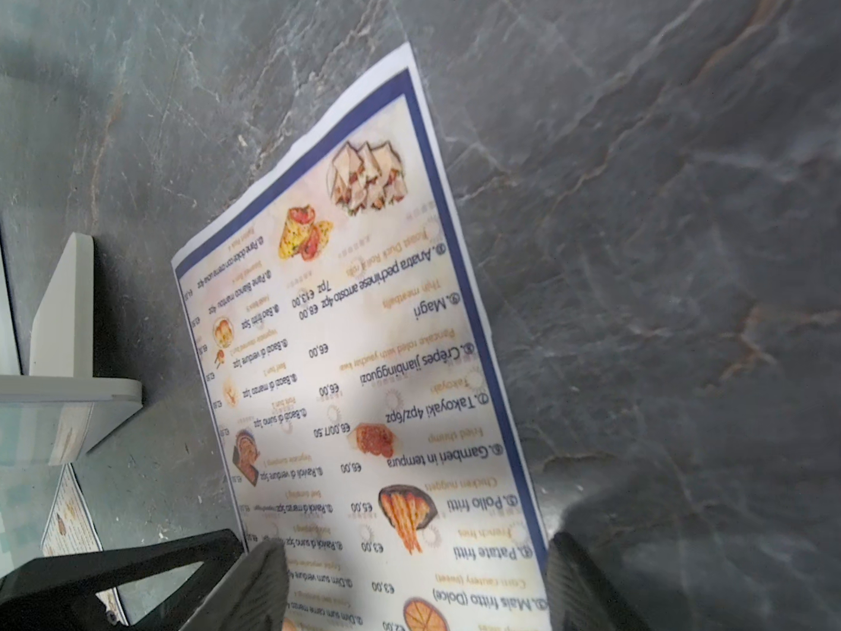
How far in front of the tool tip does the menu sit along the gripper's pointing direction, ignoring sideways offset? Use mm. Leave out the unit.
Answer:
38
Side offset from my fingertips to the menu? Use mm. Leave out the unit. Positive means right.
Answer:
-13
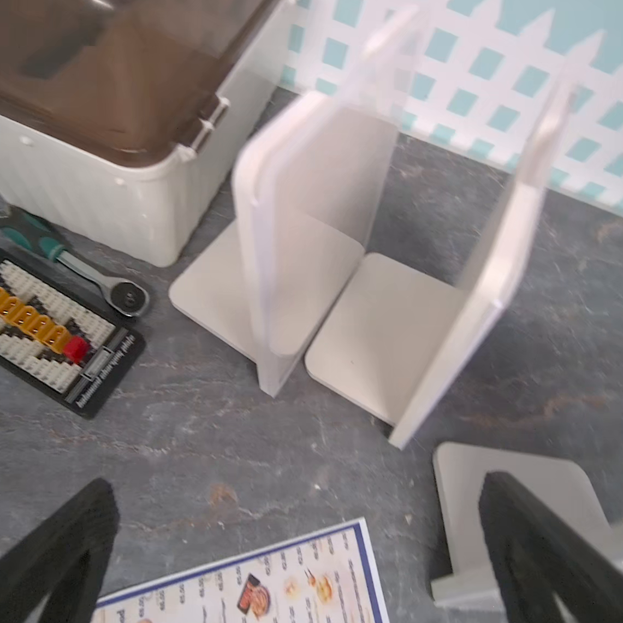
How far in front of the tool tip does the brown lid sit along the gripper's pointing direction, ignoring sideways offset? Use mm. Leave out the unit.
Answer:
122
Side offset from my fingertips to the brown lid? Use mm. Leave out the unit. Positive means right.
Answer:
-83
